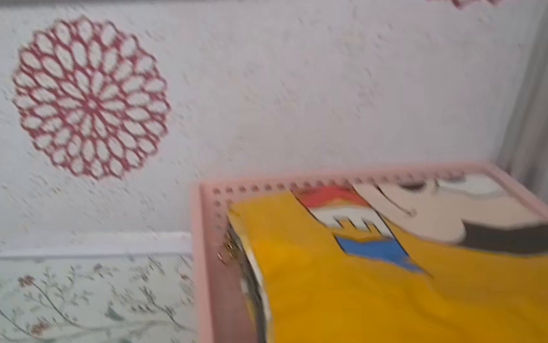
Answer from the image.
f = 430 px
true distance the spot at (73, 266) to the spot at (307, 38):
14 inches
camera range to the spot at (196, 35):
17 inches
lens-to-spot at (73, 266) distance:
18 inches
